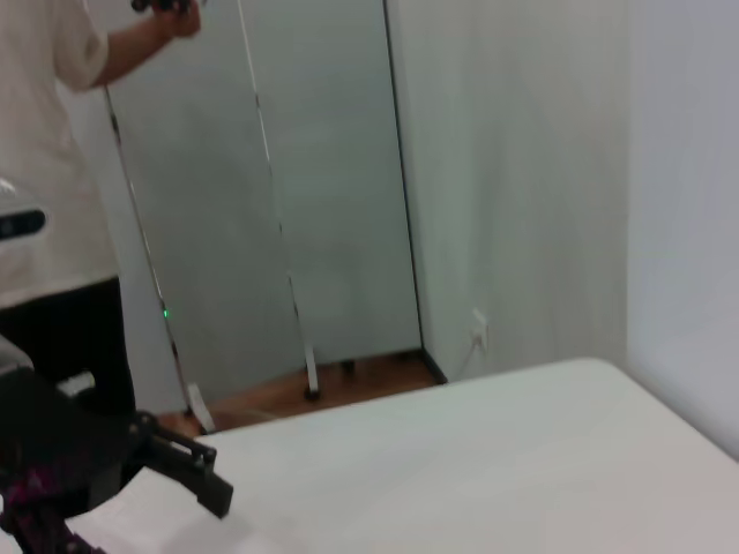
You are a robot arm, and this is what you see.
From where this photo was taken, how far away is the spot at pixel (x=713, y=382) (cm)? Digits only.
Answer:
60.0
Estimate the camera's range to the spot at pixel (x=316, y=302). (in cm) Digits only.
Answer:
207.1
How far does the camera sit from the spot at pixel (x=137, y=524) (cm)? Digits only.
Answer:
56.1
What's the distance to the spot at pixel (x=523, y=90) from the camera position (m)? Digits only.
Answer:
1.044
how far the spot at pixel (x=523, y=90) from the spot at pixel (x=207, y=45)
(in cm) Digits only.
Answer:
100.6
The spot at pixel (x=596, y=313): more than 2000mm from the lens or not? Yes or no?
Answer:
No
